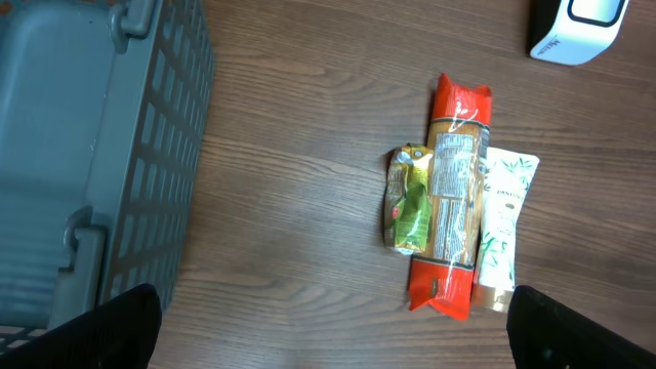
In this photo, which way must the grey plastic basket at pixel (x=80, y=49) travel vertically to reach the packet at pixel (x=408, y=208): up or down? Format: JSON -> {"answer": "down"}
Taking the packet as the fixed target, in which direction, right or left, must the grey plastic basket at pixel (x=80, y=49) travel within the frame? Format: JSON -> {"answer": "right"}
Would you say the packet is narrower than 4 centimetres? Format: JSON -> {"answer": false}
